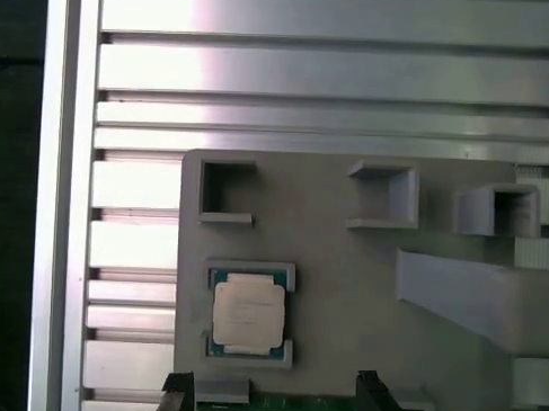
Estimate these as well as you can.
[request] Can you tell how far the grey holder at pixel <341, 276> is from the camera? Say it as you would aloud.
[reply] Twenty-nine centimetres
[request] Is the cpu at pixel <248, 313> nearer than 40 centimetres to the camera or not?
[reply] Yes
[request] Which lies at a shorter distance from the camera: pixel <446, 301> or pixel <490, 181>?
[reply] Pixel <446, 301>
[request] What distance is pixel <315, 144> from the camera at? Say it as you would aloud.
[reply] Thirty centimetres
[request] What distance is pixel <114, 289> from the camera at? Say it as you would aloud.
[reply] Twenty-nine centimetres
[request] What's the z-distance of pixel <301, 373> from the camera? Say it as you would aloud.
[reply] Twenty-nine centimetres
